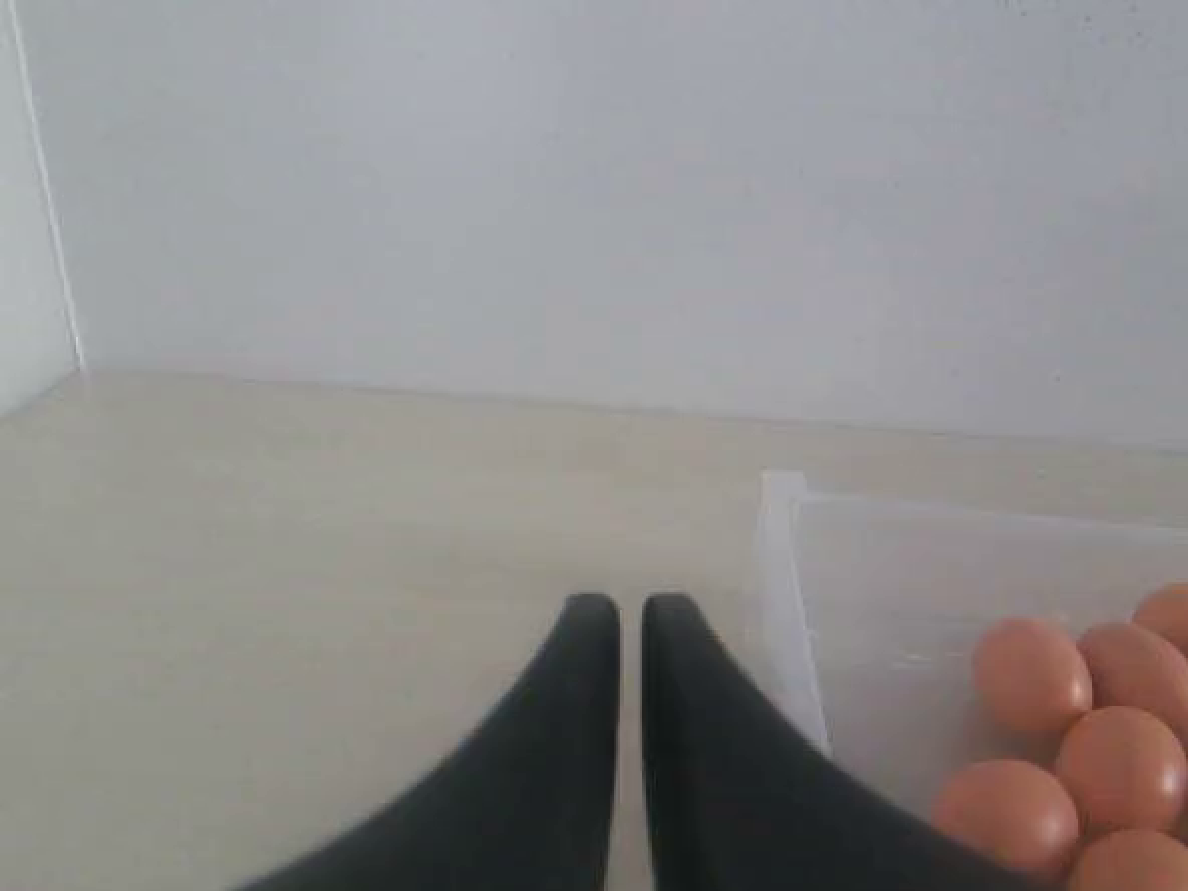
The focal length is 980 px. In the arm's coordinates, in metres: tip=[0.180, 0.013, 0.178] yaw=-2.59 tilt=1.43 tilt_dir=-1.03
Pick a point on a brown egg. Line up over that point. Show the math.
Brown egg: at (1120, 761)
Going straight down, the gripper lands: below the image
Error right in the image ≈ 0.170 m
Error up in the image ≈ 0.151 m
Image right, in the arm's axes = (cos(yaw), sin(yaw)) = (cos(-2.59), sin(-2.59)) = (-0.852, -0.524)
Image up, in the arm's axes = (-sin(yaw), cos(yaw)) = (0.524, -0.852)
Move = error right × image right + error up × image up = 0.170 × (-0.852, -0.524) + 0.151 × (0.524, -0.852) = (-0.066, -0.218) m
Goal = tip + move = (0.180, 0.013) + (-0.066, -0.218) = (0.114, -0.205) m
Length of the move = √((-0.066)² + (-0.218)²) = 0.228 m
Lined up before the move (within 0.02 m)? 0.228 ≥ 0.02, so no
